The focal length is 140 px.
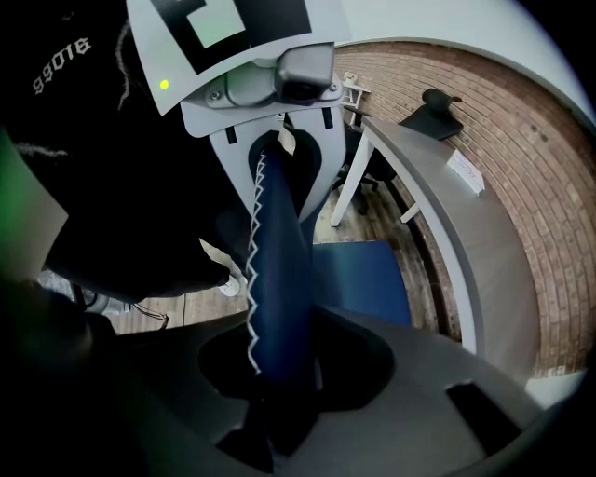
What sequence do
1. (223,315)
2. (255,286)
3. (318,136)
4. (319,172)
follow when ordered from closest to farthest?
(255,286) → (318,136) → (319,172) → (223,315)

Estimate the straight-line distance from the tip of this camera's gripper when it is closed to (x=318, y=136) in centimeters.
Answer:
12.6

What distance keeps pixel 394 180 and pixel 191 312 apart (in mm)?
2015

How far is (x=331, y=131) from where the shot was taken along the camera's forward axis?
83 millimetres

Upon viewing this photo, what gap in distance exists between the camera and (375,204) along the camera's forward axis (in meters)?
1.19

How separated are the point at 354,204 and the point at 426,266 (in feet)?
2.68

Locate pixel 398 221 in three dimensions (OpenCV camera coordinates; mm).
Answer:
(902, -138, 1108)

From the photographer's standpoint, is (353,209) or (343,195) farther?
(353,209)

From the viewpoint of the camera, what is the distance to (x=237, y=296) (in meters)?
0.78

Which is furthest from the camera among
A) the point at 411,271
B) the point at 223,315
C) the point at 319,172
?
the point at 411,271

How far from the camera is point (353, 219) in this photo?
3.581 ft

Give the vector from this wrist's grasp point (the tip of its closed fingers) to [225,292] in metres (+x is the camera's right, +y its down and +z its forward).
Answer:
(-0.429, 0.280, 0.643)

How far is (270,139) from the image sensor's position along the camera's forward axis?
0.277 feet

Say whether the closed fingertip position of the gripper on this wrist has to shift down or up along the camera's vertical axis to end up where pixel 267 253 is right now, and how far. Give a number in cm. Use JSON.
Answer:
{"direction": "up", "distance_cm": 4.4}

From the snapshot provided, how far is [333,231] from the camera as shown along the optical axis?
1.03 metres

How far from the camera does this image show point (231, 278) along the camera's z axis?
77.4cm

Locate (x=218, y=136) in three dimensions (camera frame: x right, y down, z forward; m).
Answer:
(-0.053, -0.066, 0.073)

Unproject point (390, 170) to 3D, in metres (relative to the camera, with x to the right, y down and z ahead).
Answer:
(0.604, -0.431, 0.771)

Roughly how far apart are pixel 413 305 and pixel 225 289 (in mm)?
1266

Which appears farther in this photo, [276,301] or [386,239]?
[386,239]

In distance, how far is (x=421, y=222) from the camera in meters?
0.94

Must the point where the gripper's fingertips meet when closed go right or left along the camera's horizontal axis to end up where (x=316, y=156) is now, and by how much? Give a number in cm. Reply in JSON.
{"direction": "right", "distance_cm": 2.0}

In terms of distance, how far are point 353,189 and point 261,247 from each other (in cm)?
76.4

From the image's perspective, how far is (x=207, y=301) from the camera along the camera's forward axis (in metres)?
0.74

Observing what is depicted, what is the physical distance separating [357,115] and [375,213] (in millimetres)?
825

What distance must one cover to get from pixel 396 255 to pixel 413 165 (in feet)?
2.94
